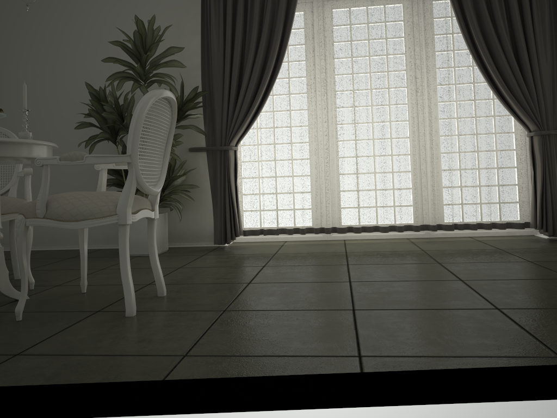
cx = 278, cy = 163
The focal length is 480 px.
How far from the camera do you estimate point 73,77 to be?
497 centimetres

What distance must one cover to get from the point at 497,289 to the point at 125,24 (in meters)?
4.20

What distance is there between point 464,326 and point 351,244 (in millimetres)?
2586

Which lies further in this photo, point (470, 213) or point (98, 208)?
point (470, 213)

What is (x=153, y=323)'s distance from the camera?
6.68ft

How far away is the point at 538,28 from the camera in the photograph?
4.20 m

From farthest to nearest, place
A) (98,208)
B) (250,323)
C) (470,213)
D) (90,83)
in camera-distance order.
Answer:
(90,83)
(470,213)
(98,208)
(250,323)

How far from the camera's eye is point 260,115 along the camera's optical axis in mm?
4626

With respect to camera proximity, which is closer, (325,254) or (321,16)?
(325,254)

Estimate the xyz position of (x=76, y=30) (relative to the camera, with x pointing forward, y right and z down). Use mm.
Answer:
(4990, -2094, -1385)

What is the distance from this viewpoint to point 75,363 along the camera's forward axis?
1.59 meters

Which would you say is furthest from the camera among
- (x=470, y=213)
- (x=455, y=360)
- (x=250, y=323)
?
(x=470, y=213)

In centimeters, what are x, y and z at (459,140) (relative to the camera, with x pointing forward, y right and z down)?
(440, 166, -21)

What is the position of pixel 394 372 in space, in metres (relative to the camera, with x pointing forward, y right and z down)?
(1.67, 0.40, 0.73)

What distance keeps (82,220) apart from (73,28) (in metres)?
3.52

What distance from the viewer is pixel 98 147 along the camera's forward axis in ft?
16.1

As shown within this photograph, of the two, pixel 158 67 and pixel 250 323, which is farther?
pixel 158 67

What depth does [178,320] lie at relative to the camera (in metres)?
2.07

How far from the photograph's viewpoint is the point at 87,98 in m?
4.94

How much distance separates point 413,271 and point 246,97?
2241mm

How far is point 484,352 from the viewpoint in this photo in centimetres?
155

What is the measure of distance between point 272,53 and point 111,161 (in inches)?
102

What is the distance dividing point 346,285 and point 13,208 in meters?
1.99
